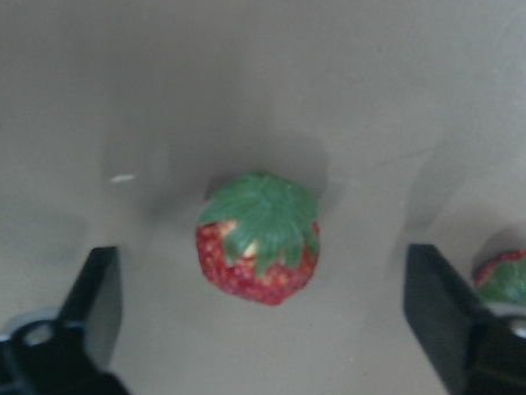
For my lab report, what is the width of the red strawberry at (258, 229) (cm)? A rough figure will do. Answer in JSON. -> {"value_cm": 3}
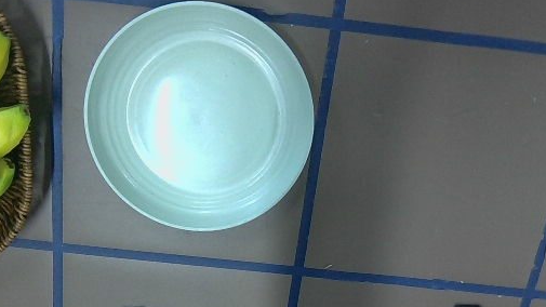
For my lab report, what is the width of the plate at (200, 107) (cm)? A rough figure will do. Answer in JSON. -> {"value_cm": 20}
